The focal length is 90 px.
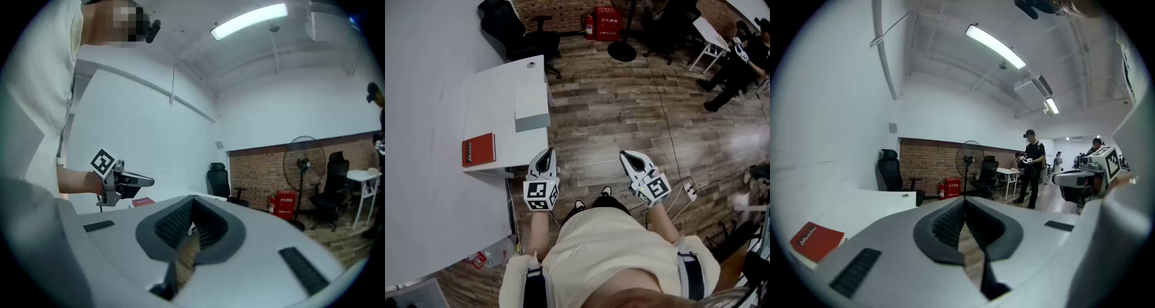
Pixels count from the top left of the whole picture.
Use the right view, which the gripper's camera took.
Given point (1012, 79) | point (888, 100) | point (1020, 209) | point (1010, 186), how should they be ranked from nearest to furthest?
1. point (1020, 209)
2. point (888, 100)
3. point (1012, 79)
4. point (1010, 186)

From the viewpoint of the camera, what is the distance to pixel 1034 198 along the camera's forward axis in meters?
1.439

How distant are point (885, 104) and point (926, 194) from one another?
75.95 inches

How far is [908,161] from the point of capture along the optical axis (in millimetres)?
1767

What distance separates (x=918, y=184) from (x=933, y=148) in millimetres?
881

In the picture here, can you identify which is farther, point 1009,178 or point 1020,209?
point 1009,178

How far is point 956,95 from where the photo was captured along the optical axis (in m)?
2.071

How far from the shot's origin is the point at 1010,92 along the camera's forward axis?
7.614 ft

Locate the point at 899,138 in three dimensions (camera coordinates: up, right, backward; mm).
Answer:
(307, -1271, -1596)

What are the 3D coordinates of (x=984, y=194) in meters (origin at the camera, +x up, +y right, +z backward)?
(-1.110, 0.588, -2.283)

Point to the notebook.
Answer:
(817, 241)

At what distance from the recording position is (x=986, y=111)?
2.506 meters

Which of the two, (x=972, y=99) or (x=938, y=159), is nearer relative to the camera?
(x=938, y=159)

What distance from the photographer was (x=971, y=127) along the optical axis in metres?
2.257

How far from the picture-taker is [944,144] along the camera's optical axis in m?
2.119

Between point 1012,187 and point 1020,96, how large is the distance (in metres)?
2.905

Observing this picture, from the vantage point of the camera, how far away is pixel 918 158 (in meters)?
1.866

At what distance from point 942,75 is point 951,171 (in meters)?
2.409
